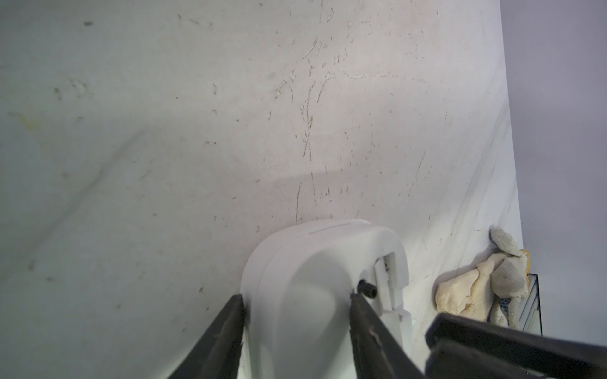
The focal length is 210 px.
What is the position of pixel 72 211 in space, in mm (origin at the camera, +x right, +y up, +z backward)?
(-80, -8, -75)

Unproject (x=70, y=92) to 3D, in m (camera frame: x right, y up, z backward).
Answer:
(-0.081, 0.032, -0.075)

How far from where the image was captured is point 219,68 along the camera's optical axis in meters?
0.10

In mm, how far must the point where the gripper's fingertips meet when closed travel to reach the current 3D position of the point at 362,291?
30

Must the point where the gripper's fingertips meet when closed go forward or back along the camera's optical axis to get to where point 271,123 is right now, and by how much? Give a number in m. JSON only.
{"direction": "forward", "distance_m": 0.024}

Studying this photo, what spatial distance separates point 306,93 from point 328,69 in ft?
0.09

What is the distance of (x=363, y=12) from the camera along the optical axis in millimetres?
165

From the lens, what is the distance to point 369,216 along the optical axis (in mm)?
165

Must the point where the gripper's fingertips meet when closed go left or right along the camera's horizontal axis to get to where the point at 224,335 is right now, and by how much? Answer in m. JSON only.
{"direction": "left", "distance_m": 0.023}

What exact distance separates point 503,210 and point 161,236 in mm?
491

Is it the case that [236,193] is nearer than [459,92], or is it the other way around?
[236,193]

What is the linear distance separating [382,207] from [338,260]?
9.8 cm

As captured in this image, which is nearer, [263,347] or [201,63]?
[263,347]

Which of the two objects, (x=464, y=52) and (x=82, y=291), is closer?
(x=82, y=291)

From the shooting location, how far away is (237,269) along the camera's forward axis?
0.11 meters

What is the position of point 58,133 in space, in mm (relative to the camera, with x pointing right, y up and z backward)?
(-83, 17, -73)

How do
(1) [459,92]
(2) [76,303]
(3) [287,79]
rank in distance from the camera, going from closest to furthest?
1. (2) [76,303]
2. (3) [287,79]
3. (1) [459,92]

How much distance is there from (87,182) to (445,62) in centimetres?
32.8

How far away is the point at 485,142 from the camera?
1.045 feet

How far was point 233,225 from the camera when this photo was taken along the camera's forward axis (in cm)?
10.7

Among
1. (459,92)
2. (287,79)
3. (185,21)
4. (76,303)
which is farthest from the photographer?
(459,92)

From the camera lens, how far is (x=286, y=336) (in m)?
0.08

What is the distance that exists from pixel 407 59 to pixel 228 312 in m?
0.23

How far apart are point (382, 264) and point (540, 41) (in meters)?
0.57

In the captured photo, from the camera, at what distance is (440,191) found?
234 mm

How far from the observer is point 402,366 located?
60 mm

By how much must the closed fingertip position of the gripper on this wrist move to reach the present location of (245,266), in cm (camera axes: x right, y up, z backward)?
(-2.7, 1.2, -1.4)
